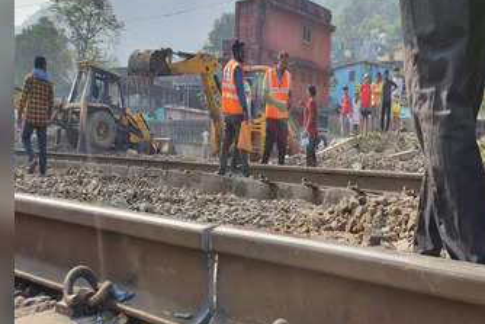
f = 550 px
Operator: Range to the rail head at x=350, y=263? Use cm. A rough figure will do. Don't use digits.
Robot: Ninety-six centimetres.
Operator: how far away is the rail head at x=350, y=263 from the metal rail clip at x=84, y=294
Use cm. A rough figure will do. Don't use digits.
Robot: Sixty centimetres.
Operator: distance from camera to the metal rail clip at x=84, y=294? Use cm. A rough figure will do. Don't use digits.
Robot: One hundred eighteen centimetres.
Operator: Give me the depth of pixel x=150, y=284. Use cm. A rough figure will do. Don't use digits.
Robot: One hundred nineteen centimetres.
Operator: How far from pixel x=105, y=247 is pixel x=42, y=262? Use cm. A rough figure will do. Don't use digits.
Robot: Twenty-five centimetres.
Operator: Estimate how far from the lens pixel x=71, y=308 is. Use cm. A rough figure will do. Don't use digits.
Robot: One hundred sixteen centimetres.
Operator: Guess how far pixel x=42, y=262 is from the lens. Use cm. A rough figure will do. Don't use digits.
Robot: One hundred forty centimetres.
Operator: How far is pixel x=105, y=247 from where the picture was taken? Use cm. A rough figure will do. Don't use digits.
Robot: One hundred twenty-seven centimetres.
